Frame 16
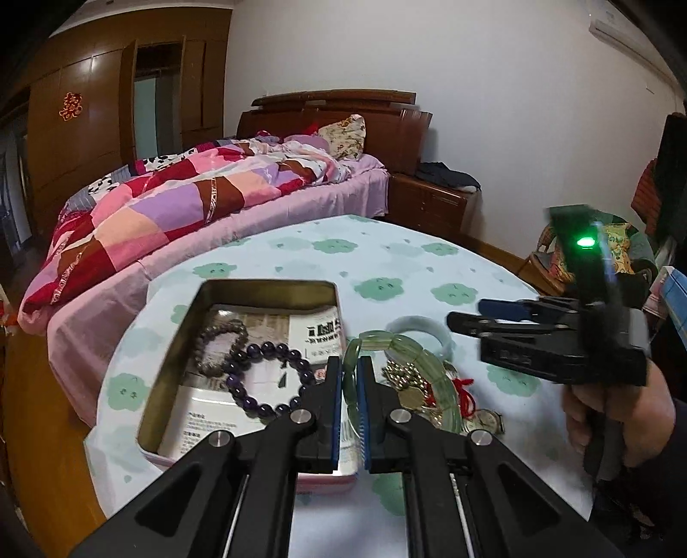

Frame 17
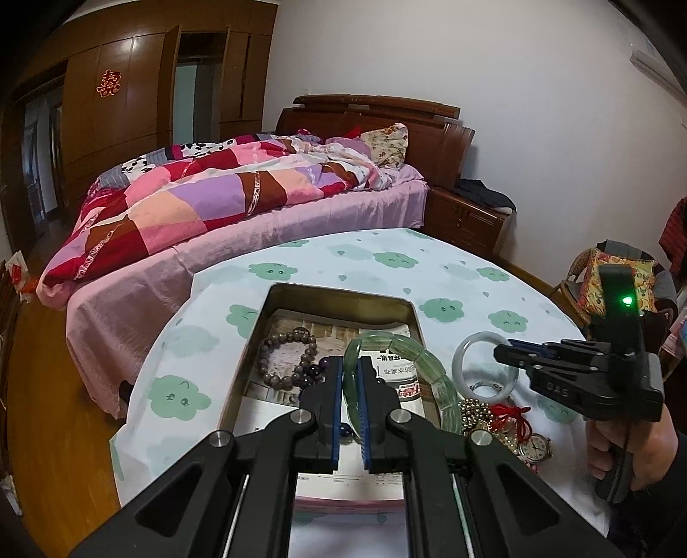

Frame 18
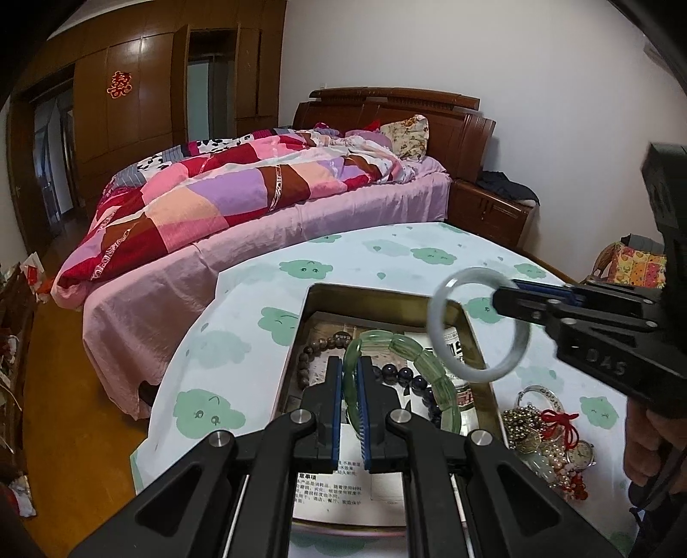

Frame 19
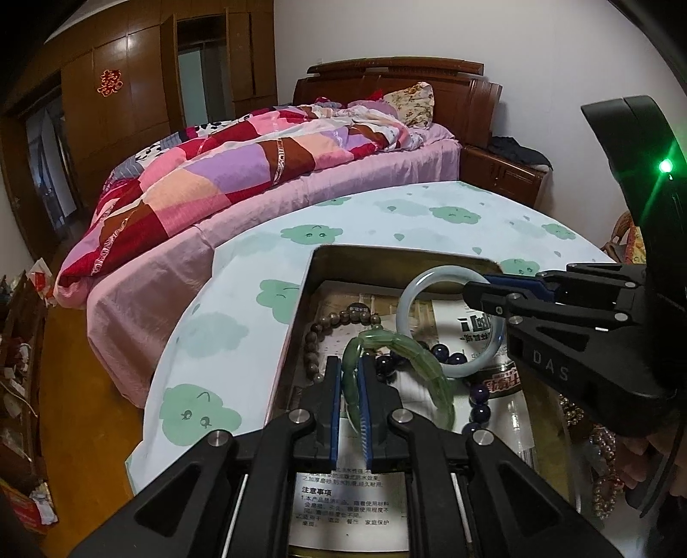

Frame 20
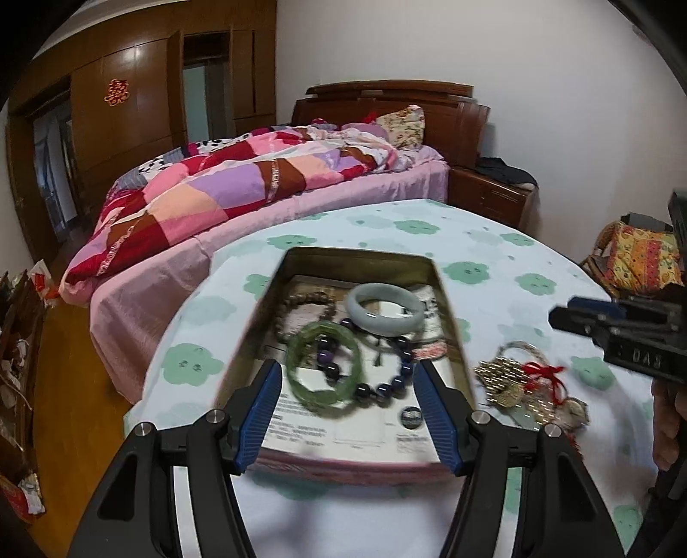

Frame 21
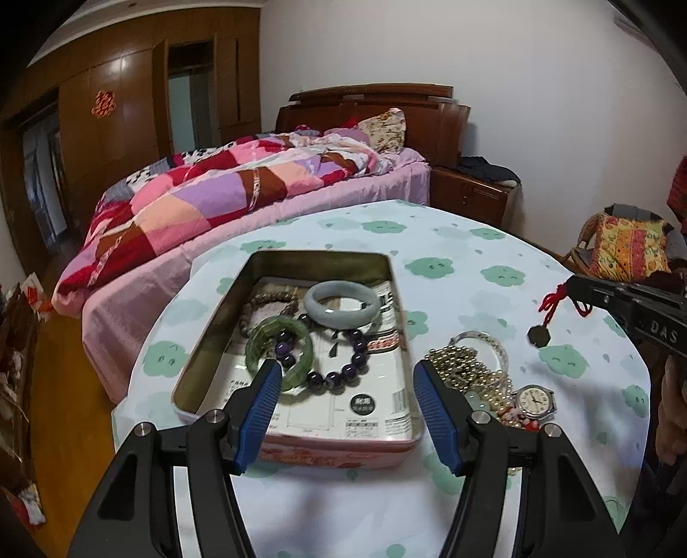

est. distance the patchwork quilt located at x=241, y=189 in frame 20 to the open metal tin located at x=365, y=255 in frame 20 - 70.4 cm
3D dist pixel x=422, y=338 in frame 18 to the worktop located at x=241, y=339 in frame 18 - 17.6 cm
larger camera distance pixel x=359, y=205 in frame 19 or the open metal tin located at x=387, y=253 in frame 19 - pixel x=359, y=205 in frame 19
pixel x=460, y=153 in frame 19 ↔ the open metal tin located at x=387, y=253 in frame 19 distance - 154.5 cm
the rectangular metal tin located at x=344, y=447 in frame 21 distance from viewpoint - 12.0 cm
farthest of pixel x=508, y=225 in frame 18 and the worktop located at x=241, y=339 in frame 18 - pixel x=508, y=225 in frame 18
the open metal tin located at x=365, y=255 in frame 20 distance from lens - 25.8 cm
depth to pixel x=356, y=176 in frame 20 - 111.7 cm
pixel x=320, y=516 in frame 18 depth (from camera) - 11.8 cm
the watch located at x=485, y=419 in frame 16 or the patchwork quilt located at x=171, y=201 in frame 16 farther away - the patchwork quilt
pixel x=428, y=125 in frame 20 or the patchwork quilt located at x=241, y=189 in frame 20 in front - the patchwork quilt located at x=241, y=189 in frame 20
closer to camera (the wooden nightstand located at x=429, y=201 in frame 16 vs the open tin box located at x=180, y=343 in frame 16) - the open tin box
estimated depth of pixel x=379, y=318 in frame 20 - 20.8 cm
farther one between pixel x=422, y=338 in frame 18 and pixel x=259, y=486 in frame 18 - pixel x=422, y=338 in frame 18
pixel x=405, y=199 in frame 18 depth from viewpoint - 121.1 cm
